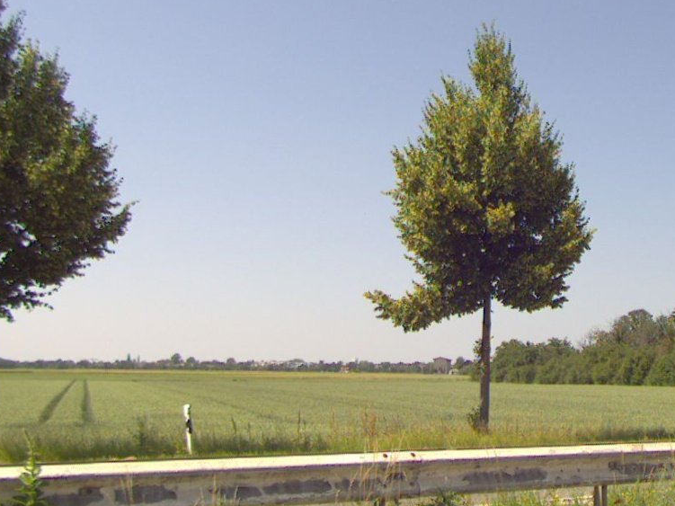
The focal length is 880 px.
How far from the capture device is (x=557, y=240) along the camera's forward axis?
2215 centimetres

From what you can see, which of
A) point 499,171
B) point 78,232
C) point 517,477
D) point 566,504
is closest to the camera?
point 517,477

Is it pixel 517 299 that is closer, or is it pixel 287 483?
pixel 287 483

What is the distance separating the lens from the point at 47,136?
19310mm

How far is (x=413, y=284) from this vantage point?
23.8 m

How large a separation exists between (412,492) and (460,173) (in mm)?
20173

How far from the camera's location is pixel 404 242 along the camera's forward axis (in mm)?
25513

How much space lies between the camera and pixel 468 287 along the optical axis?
2341 centimetres

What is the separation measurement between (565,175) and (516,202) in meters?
1.80

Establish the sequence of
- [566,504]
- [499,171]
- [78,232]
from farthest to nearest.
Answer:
[499,171]
[78,232]
[566,504]

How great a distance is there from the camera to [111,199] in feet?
69.9

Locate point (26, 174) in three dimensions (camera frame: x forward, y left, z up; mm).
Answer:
(18758, 6093, 1439)

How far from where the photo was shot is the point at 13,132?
754 inches

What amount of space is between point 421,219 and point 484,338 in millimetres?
3623

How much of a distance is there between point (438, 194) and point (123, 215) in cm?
781

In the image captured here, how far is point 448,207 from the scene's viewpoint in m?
23.6

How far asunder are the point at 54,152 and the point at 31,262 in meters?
2.38

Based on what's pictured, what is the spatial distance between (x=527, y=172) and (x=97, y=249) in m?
10.5

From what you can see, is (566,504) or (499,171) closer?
(566,504)

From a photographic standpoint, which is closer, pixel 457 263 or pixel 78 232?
pixel 78 232

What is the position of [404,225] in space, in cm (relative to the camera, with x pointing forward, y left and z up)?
(2512, -194, 73)

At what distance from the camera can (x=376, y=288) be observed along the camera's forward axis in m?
23.4

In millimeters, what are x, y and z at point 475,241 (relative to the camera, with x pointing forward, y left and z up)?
(23484, -3720, 290)
